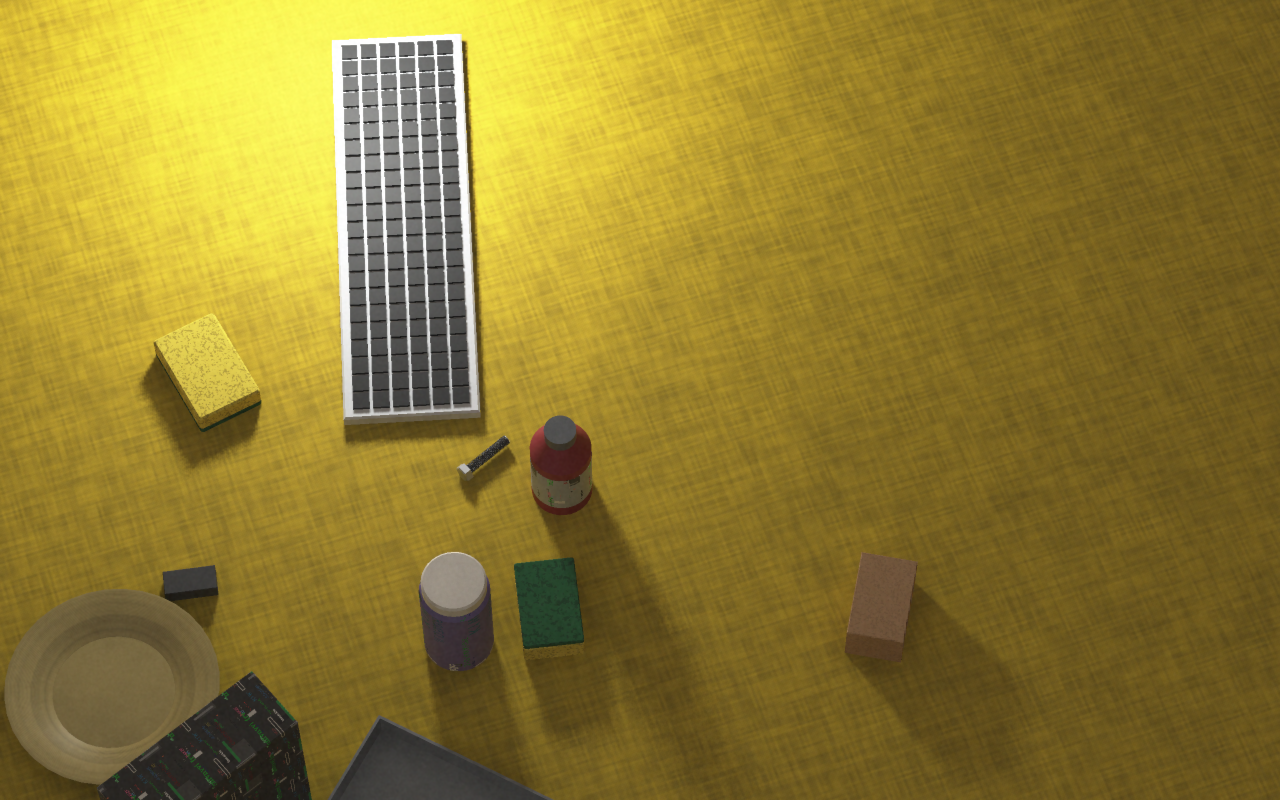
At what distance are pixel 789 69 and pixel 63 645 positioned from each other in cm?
93.6

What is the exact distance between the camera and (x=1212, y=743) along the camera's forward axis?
11.881 feet

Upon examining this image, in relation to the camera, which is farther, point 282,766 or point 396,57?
point 396,57

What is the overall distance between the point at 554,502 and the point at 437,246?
1.009 ft

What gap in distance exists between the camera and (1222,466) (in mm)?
3759

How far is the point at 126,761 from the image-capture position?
360.0 cm

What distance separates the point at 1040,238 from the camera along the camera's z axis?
388.0 cm

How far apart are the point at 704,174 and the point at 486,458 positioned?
15.15 inches

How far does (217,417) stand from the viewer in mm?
3766

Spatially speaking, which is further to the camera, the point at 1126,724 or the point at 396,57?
the point at 396,57

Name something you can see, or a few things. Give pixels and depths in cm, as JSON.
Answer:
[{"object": "bottle", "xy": [561, 466], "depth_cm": 365.9}, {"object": "jar", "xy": [456, 611], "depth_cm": 354.5}]

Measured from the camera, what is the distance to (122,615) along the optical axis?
3.671 m

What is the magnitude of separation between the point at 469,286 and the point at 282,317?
7.22 inches

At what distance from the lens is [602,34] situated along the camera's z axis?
3.996 m

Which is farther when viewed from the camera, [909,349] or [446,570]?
[909,349]

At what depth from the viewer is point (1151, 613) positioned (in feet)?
12.089

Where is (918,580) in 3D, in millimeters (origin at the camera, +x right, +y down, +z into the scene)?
(260, 169, 3701)

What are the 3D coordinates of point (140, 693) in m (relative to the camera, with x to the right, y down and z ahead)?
(-0.459, 0.269, 3.640)
